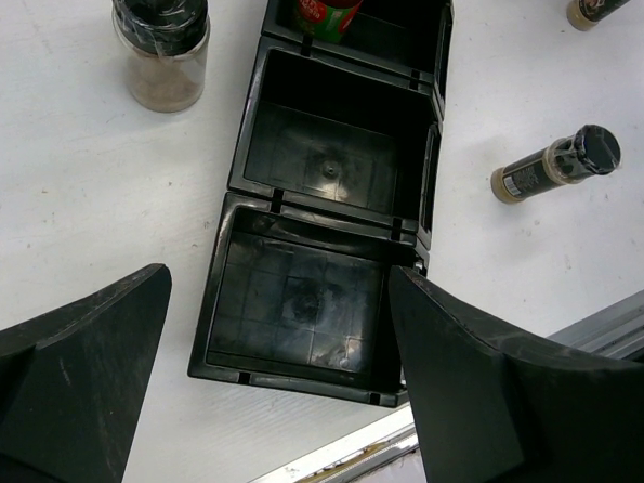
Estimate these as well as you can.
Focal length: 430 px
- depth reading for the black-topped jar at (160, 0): 253 mm.
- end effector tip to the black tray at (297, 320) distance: 214 mm.
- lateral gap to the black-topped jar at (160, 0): Left by 75 mm.
